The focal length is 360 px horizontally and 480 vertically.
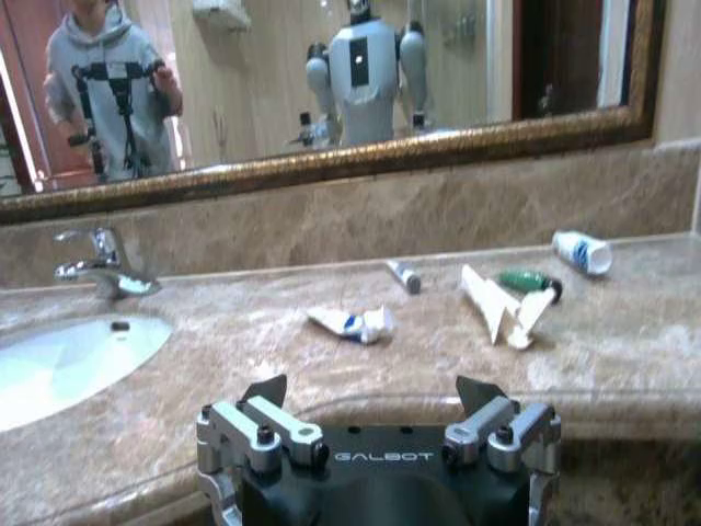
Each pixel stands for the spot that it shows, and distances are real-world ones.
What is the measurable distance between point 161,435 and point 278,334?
0.19m

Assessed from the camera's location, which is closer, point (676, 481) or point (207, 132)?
point (676, 481)

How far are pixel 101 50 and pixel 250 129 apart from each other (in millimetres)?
1587

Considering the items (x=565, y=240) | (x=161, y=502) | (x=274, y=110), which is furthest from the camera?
(x=274, y=110)

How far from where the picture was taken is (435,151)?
664mm

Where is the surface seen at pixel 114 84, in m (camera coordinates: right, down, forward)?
(-1.046, -0.614, 1.547)

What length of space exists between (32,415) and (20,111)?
8.423ft

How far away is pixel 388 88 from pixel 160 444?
1.35 metres

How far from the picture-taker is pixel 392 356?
0.45 m

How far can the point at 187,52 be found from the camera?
230.1 centimetres

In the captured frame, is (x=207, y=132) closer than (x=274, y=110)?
Yes

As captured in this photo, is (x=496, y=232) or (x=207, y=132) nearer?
(x=496, y=232)

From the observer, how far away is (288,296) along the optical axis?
2.132 ft

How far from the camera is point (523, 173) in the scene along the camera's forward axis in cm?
65.7

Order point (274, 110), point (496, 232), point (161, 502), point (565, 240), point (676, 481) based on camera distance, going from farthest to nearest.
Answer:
point (274, 110)
point (496, 232)
point (565, 240)
point (676, 481)
point (161, 502)

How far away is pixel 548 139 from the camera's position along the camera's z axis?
63.1cm

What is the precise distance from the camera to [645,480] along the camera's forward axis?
1.175ft

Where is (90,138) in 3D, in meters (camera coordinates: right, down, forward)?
(-1.125, -0.428, 1.512)

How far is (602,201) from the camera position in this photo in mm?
646

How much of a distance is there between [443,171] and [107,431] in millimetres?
594

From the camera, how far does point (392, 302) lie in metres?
0.57

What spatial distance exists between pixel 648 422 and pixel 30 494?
573mm

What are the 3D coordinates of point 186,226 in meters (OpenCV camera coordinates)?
(-0.373, -0.077, 0.795)
